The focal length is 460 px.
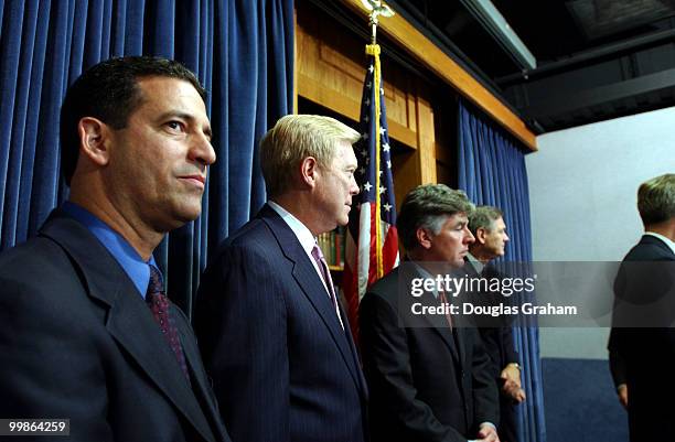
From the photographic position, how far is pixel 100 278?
646 mm

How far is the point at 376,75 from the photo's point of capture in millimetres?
2252

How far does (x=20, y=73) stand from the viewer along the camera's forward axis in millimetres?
1150

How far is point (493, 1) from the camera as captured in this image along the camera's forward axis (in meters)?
3.53

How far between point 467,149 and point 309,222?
242 cm

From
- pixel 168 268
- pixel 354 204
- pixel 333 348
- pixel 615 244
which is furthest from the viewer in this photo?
pixel 615 244

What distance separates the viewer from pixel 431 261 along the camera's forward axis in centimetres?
174

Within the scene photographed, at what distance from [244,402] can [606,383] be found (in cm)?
160

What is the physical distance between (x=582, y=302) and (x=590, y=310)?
10 centimetres

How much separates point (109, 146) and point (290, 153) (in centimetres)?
59

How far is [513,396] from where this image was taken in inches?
88.9

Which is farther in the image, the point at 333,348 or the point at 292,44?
the point at 292,44

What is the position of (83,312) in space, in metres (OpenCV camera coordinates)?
(-0.32, 0.11, 0.58)

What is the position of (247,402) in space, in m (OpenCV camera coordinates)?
(-0.18, 0.37, 0.93)

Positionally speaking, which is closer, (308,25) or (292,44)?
(292,44)

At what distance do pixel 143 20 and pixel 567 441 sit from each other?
209 cm

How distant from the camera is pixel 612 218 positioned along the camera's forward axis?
386 centimetres

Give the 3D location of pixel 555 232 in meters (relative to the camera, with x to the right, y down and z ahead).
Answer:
(1.97, 0.10, 4.17)

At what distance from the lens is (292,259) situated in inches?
44.7

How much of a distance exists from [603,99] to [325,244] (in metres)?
2.76

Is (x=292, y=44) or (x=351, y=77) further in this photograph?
(x=351, y=77)

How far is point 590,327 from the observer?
2180 millimetres

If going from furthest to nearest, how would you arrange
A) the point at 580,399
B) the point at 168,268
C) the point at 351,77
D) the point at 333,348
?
the point at 351,77 > the point at 580,399 > the point at 168,268 > the point at 333,348
